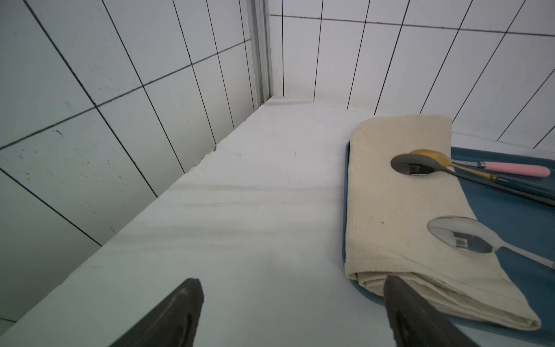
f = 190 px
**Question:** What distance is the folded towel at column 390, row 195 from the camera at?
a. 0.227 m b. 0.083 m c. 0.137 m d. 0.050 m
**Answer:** a

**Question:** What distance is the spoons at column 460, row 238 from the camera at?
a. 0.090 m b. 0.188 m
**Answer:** b

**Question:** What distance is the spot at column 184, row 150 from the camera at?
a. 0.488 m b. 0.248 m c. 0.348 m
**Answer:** c

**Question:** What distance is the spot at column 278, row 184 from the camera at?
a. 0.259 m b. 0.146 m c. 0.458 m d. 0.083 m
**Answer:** a

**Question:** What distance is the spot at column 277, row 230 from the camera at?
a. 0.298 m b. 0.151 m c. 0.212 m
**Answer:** c

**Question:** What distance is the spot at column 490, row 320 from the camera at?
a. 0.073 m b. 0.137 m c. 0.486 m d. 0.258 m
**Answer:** b

